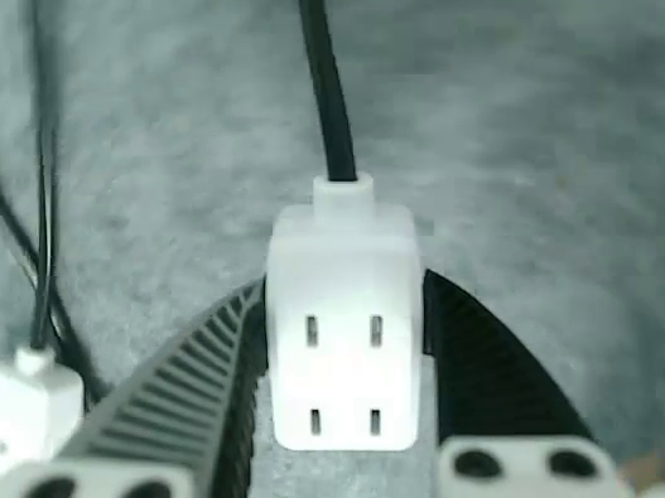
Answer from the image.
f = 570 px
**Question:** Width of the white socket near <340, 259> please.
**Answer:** 3.1 centimeters.

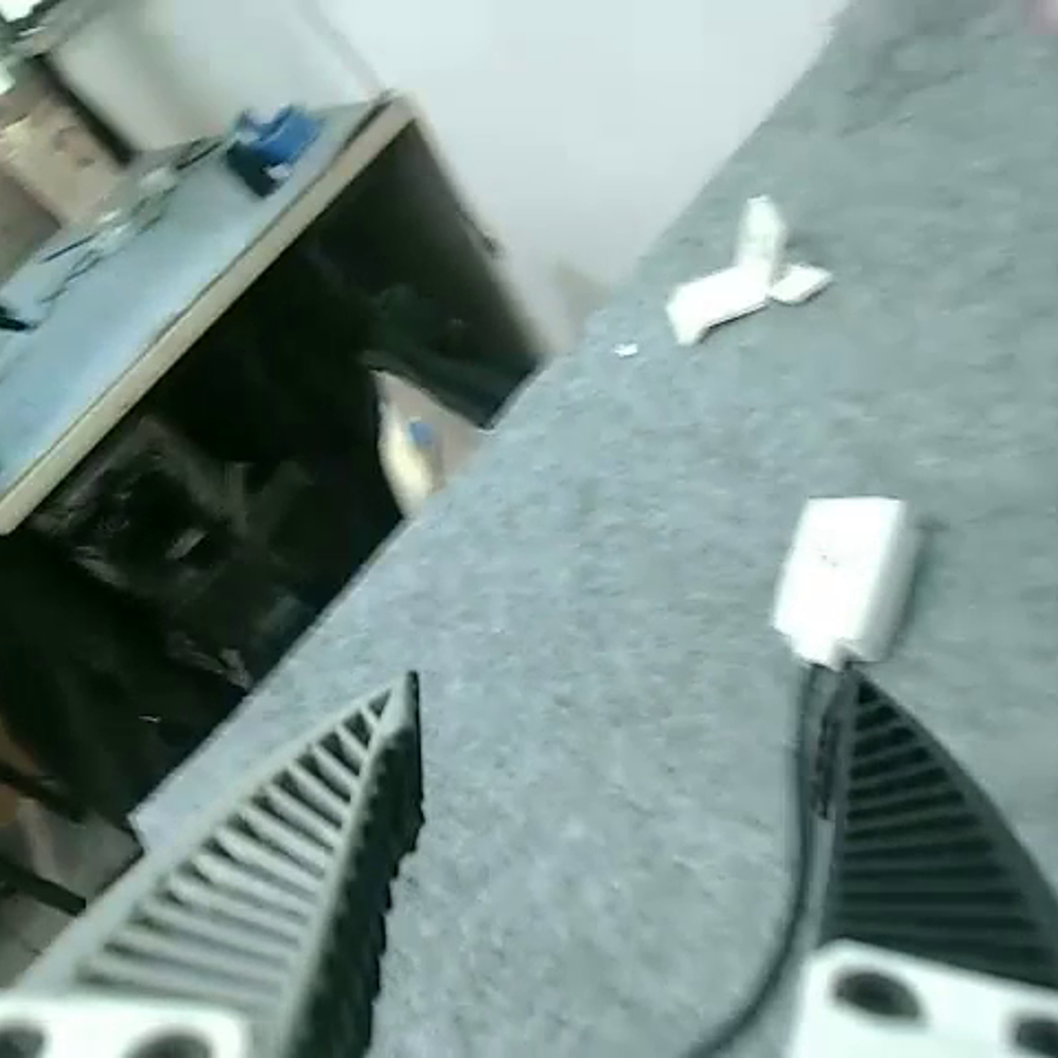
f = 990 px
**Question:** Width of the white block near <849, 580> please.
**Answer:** 3.8 centimeters.

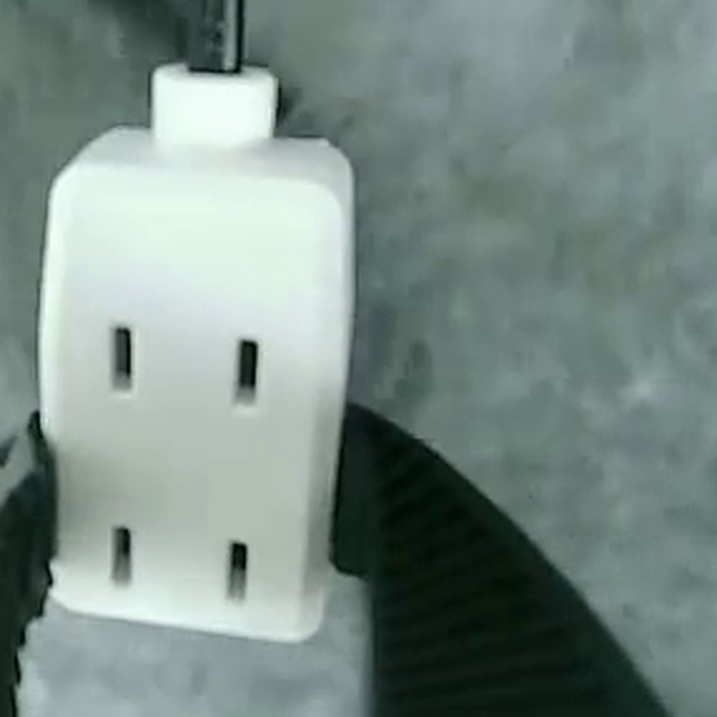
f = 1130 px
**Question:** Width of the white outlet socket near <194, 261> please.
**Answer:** 3.0 centimeters.

